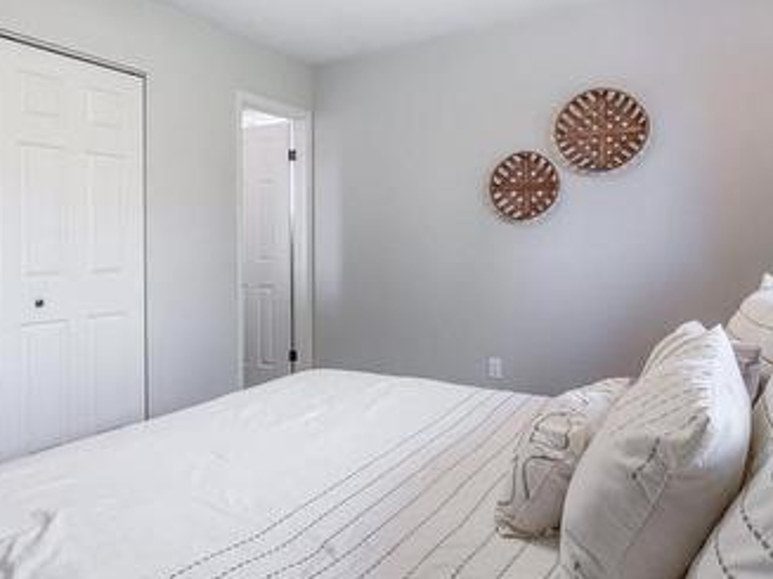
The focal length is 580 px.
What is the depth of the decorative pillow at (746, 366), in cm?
126.7
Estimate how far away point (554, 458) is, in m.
1.094
